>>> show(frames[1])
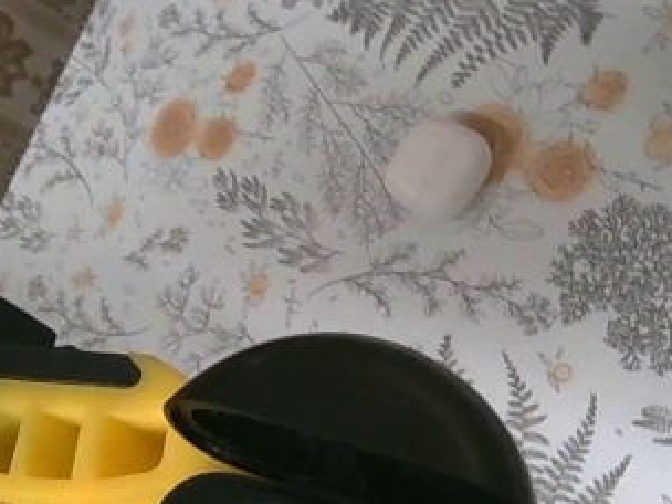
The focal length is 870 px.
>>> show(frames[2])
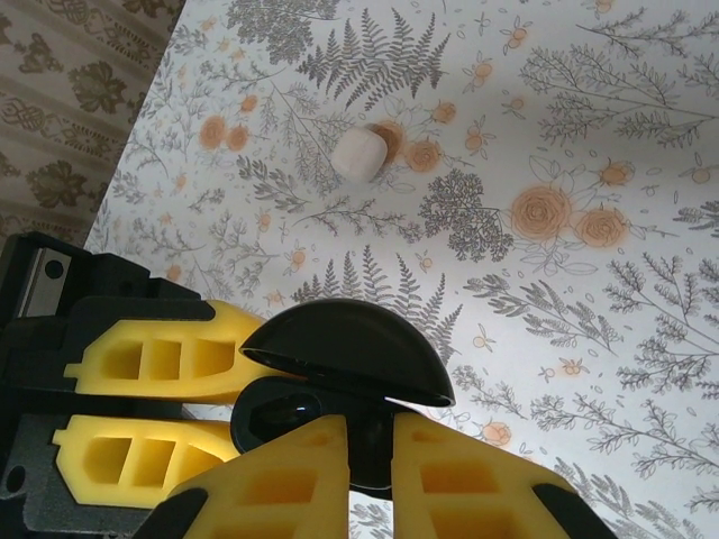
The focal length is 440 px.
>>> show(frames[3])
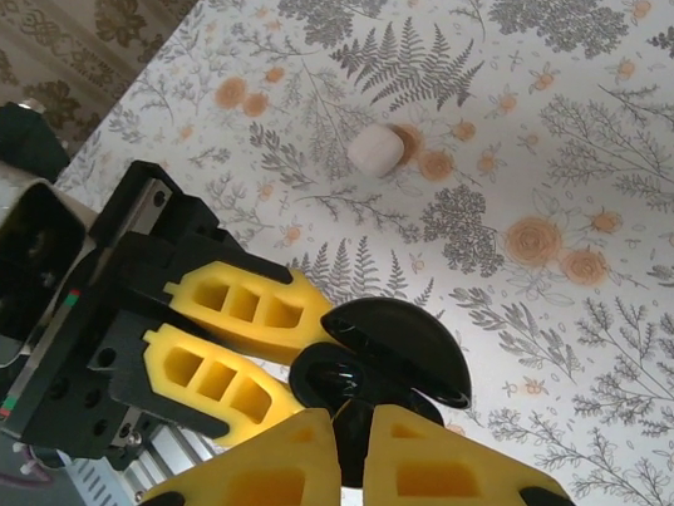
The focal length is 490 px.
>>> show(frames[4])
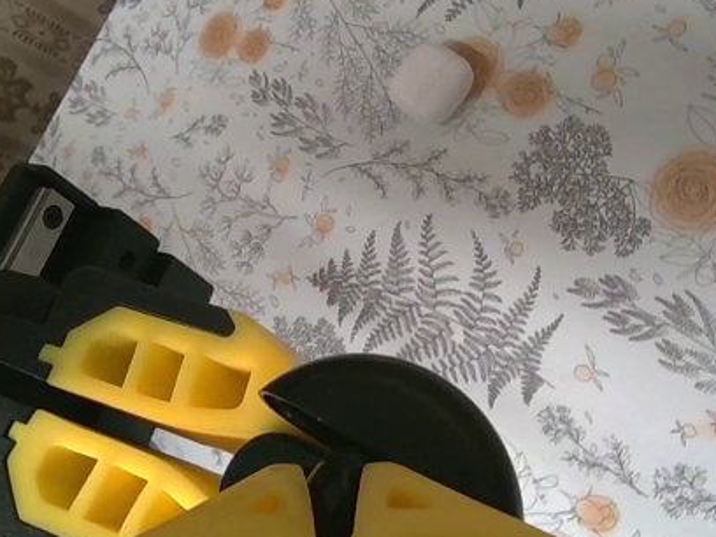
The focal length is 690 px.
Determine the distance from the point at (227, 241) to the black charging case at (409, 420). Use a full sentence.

The real-world distance between the point at (227, 241) and the black charging case at (409, 420) is approximately 38.8 centimeters.

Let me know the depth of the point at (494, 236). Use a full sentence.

The estimated depth of the point at (494, 236) from the camera is 38.5 centimeters.

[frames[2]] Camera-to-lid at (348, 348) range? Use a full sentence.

Along the camera's viewing axis, the lid at (348, 348) is 9.0 centimeters out.

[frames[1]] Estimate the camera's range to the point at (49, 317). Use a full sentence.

The point at (49, 317) appears at a camera distance of 56.2 centimeters.

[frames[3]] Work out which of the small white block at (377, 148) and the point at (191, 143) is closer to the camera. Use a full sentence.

Comparing the small white block at (377, 148) and the point at (191, 143), the smaller distance from the camera belongs to the small white block at (377, 148).

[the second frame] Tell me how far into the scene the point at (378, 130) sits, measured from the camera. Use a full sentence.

The point at (378, 130) appears at a camera distance of 39.1 centimeters.

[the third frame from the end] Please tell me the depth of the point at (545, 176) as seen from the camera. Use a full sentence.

The z-distance from the camera to the point at (545, 176) is 32.0 centimeters.

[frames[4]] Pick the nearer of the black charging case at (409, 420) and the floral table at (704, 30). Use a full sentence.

From the camera's viewpoint, the closer of the black charging case at (409, 420) and the floral table at (704, 30) is the black charging case.

